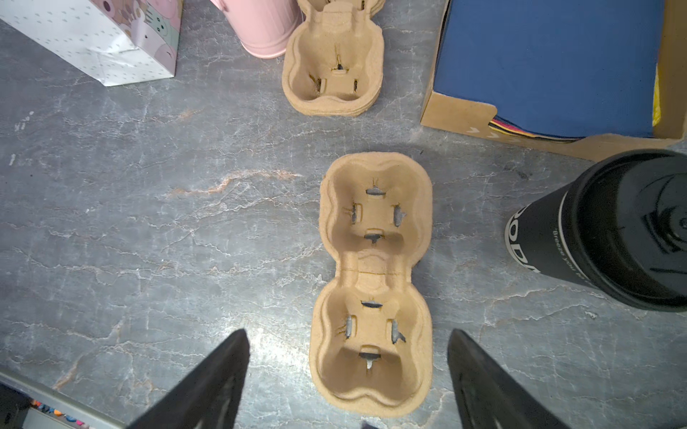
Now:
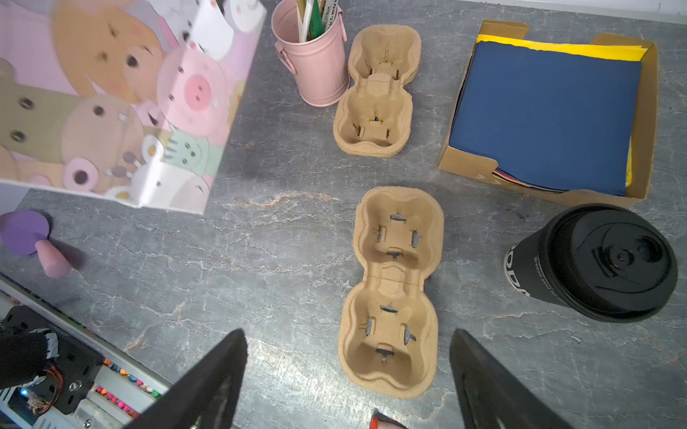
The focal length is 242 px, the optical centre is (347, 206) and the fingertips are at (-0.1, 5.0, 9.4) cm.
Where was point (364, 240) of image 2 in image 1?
[333, 225]
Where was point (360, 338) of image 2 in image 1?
[339, 344]
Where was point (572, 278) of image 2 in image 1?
[616, 259]
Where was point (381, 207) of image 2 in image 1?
[353, 180]
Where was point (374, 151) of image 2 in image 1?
[338, 108]
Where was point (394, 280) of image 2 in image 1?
[374, 273]
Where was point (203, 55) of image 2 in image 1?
out of view
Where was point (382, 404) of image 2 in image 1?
[371, 417]
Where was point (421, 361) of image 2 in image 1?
[413, 368]
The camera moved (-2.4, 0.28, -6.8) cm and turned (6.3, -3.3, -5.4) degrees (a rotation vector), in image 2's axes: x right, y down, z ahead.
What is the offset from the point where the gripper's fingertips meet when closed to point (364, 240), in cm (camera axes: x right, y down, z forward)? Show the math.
Match in image 1: (333, 225)
Lens distortion: small
Corrected for the turn = (333, 225) rotated by (-6.3, 3.3, 5.4) degrees = (344, 251)
Parallax in x = 344 - 364 = -20 px
Pixels from centre = 344 - 347 = -3 px
Depth = (focal length * move right - pixels from centre * move ahead) / parallax = (242 * (-2.4) - (-3) * (-6.8)) / (-20) = (-580.8 - 20.4) / (-20) = -601.2 / (-20) = 30.1 cm
Right of the camera ≈ 2.1 cm
Down from the camera ≈ 4.0 cm
Offset = (right, down, depth) - fingertips = (2.1, 4.0, 30.1) - (-0.1, 5.0, 9.4) = (2.2, -1.0, 20.7) cm
Would the fingertips close on that exact spot? no
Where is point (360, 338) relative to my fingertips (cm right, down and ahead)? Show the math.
Match in image 1: (339, 344)
Lens distortion: small
Corrected for the turn = (339, 344) rotated by (-6.3, 3.3, 5.4) degrees = (338, 381)
Parallax in y = 381 - 338 = 43 px
Pixels from centre = 381 - 206 = 175 px
Depth = (focal length * move down - pixels from centre * move ahead) / parallax = (242 * 0.28 - 175 * (-6.8)) / 43 = (67.76 - (-1190)) / 43 = 1257.76 / 43 = 29.3 cm
Right of the camera ≈ 1.6 cm
Down from the camera ≈ 15.1 cm
Offset = (right, down, depth) - fingertips = (1.6, 15.1, 29.3) - (-0.1, 5.0, 9.4) = (1.7, 10.1, 19.9) cm
Would the fingertips close on that exact spot? no
